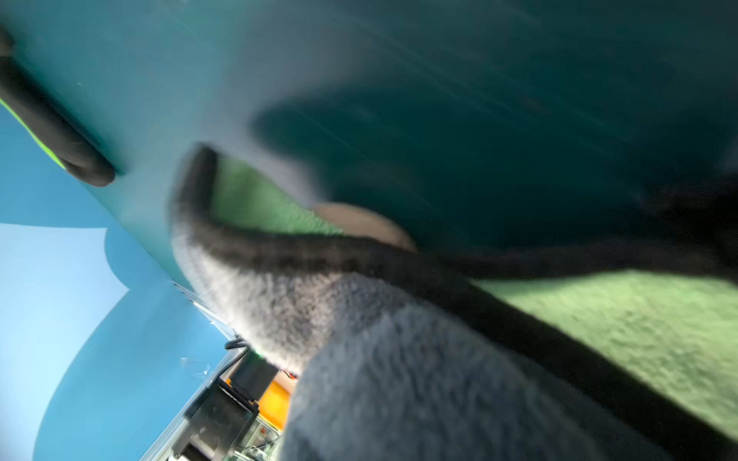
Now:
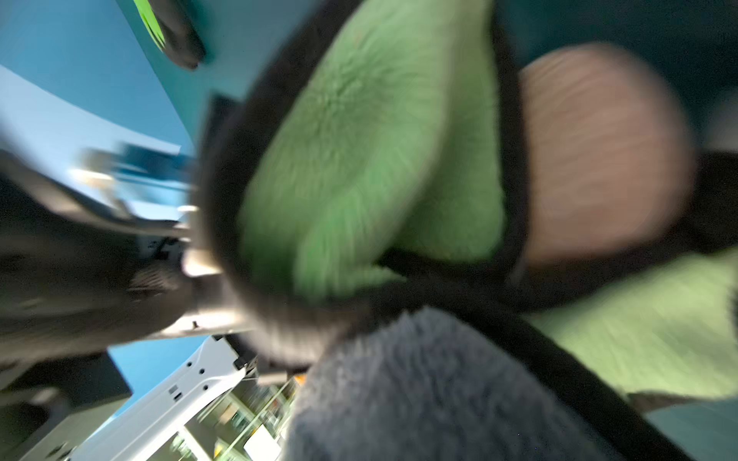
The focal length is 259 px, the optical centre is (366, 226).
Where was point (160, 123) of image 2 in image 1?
[78, 210]
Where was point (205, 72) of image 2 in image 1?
[122, 180]
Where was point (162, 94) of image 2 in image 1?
[75, 179]
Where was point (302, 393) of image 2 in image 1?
moved
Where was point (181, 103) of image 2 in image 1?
[100, 190]
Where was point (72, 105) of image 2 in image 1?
out of view
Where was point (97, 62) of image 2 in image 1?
out of view
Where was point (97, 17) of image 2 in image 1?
out of view
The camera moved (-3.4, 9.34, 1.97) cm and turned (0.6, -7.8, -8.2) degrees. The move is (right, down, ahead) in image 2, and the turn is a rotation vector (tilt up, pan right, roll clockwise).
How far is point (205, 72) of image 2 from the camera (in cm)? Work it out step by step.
Same point in image 1: (122, 180)
Lens distortion: small, but non-square pixels can throw off triangulation
Estimated depth ≈ 32.0 cm
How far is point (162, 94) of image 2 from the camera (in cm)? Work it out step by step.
Same point in image 1: (75, 179)
Lens distortion: small, but non-square pixels can throw off triangulation
Estimated depth ≈ 47.5 cm
